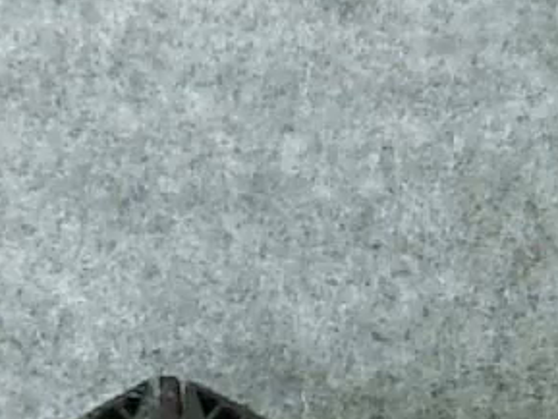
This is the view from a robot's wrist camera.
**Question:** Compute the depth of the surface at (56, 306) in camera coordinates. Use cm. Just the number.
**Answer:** 13.8

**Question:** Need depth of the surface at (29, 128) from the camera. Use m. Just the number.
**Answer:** 0.143

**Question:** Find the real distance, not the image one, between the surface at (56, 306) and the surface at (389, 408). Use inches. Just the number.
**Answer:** 2.2

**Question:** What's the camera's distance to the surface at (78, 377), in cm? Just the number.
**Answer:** 13.6

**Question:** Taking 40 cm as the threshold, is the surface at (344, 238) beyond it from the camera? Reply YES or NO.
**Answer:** NO

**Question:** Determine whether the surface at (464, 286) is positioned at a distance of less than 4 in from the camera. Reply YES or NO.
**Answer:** NO

